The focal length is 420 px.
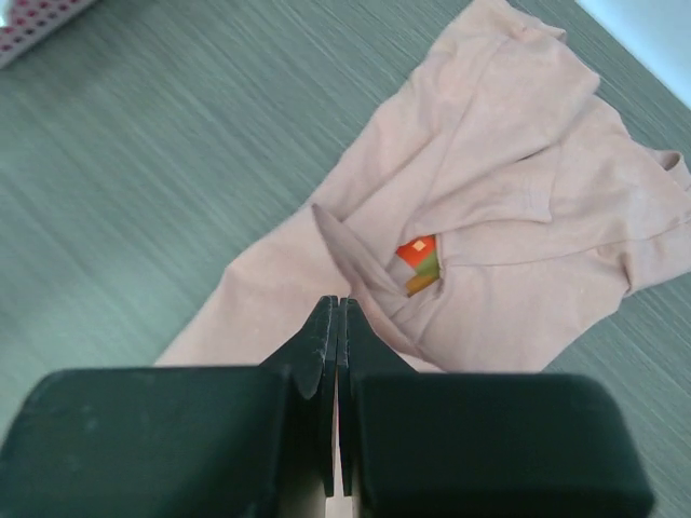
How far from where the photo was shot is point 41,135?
330 mm

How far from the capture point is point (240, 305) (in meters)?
0.294

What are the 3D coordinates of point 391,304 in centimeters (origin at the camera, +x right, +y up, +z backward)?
(3.3, -3.5, -31.8)

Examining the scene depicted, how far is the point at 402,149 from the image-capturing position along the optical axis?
1.101 feet

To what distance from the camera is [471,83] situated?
1.165 feet

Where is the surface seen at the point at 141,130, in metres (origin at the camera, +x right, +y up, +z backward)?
(-0.165, 0.103, -0.337)

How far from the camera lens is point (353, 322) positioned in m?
0.118

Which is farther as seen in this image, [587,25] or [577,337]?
[587,25]

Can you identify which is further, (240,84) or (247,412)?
(240,84)

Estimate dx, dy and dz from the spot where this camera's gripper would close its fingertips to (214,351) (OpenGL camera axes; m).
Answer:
(-0.089, -0.046, -0.141)

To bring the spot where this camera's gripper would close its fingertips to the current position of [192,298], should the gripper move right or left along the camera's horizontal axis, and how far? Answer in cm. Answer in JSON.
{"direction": "left", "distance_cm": 11.4}

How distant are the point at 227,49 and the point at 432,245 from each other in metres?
0.237

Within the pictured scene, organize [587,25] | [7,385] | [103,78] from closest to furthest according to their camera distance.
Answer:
[7,385] < [103,78] < [587,25]

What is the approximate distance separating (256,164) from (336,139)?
6.8 centimetres

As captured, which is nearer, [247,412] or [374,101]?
[247,412]

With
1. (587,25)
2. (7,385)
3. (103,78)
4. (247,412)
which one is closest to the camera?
(247,412)

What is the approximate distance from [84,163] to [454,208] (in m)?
0.292

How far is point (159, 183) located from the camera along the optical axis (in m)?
0.332

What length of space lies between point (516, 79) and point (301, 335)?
330 mm

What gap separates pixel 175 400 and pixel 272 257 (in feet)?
0.871

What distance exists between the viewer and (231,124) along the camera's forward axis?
0.344 m

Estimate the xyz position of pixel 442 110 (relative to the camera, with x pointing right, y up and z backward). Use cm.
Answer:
(7.8, 12.1, -34.6)

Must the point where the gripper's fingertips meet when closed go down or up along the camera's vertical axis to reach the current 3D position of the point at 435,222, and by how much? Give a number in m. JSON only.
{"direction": "up", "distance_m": 0.045}

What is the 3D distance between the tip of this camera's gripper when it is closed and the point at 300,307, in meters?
0.158

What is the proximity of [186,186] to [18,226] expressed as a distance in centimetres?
12.8

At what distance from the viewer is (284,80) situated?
13.91 inches

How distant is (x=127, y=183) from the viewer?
33.0 centimetres
